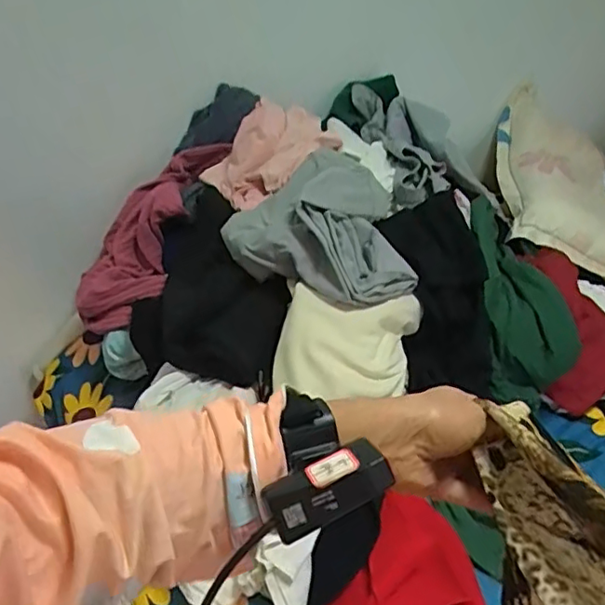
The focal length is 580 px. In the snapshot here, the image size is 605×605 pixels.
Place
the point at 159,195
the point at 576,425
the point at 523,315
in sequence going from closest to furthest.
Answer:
1. the point at 523,315
2. the point at 576,425
3. the point at 159,195

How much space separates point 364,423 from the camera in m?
0.367

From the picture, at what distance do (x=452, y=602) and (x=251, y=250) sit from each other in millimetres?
592

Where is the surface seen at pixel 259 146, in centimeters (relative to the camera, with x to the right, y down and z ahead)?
(-8.2, -29.4, 109.4)

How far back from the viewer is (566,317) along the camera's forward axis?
0.968 m

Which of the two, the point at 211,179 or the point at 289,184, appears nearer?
the point at 289,184

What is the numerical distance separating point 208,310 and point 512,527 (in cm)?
62.2

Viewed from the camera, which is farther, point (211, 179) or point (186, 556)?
point (211, 179)

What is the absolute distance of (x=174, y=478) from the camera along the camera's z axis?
0.322m

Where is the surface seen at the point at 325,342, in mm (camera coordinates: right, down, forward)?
(35, 60, 883)

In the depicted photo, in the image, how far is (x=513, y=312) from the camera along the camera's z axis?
101.1cm

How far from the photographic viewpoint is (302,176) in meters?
1.038

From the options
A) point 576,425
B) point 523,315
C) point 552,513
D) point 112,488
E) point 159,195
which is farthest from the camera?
point 159,195

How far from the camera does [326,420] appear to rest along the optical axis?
36.3 cm

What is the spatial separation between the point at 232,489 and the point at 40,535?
0.332ft

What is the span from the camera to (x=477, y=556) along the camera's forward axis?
898 mm

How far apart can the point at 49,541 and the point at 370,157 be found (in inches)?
34.11

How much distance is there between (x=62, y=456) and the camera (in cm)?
30.3

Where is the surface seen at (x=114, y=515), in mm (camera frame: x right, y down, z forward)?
(-100, 113, 305)

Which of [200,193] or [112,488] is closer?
[112,488]

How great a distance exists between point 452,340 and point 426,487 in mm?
623

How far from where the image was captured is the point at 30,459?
29.4 centimetres

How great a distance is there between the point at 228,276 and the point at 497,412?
636 millimetres
